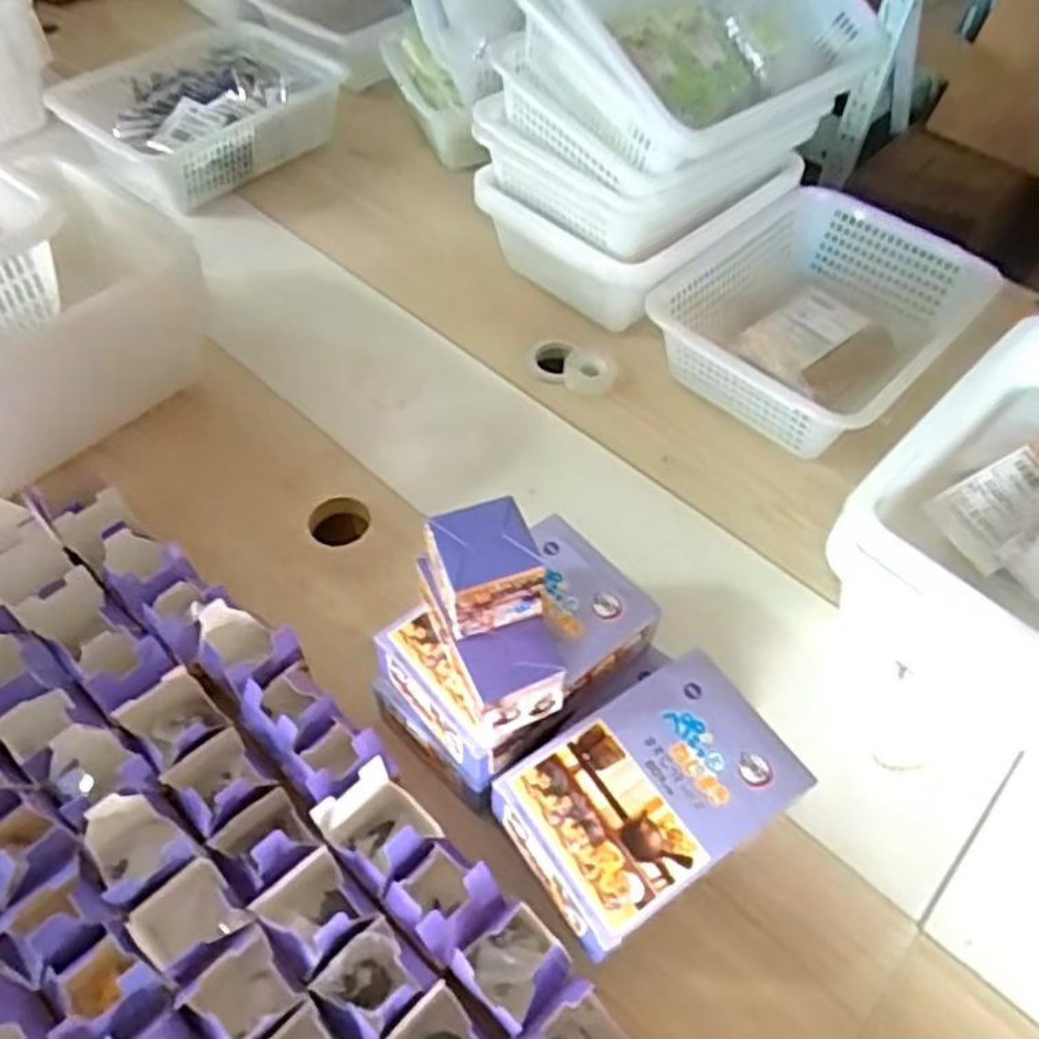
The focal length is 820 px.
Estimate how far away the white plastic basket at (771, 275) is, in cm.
93.2
